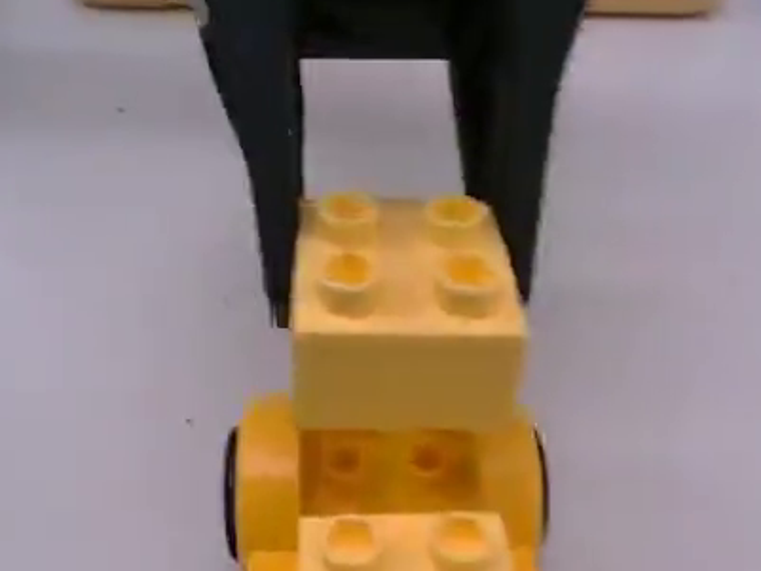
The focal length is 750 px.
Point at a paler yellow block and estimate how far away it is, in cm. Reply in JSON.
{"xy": [407, 310], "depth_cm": 10.4}
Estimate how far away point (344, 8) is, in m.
0.156
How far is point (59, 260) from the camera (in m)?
0.233
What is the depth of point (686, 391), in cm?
19.3
